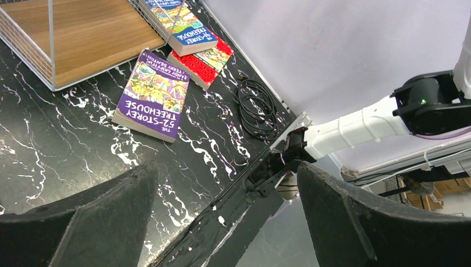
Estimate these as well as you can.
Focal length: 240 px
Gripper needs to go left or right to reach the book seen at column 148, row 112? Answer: Left
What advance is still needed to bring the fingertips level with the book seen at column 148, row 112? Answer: 27.6 centimetres
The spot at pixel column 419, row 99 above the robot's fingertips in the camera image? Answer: Yes
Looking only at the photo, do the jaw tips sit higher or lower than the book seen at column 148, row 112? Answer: Lower
